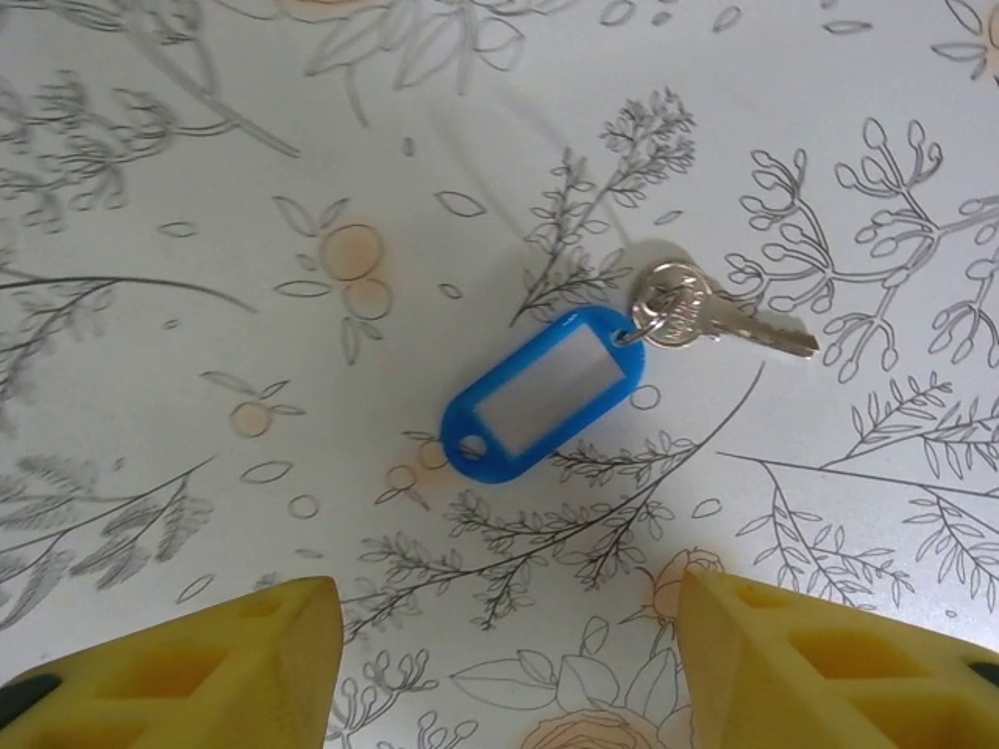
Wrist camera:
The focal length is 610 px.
(1) A mislabeled point sits on the blue plastic tag at (543, 389) although it was supposed to mark the silver blade at (734, 319). Is the mistake an offset to the right or left?
1. right
2. left
Solution: 2
(2) Of the blue plastic tag at (543, 389) or the silver blade at (734, 319), which would a left-moving sweep hit last?
1. the blue plastic tag
2. the silver blade
Solution: 1
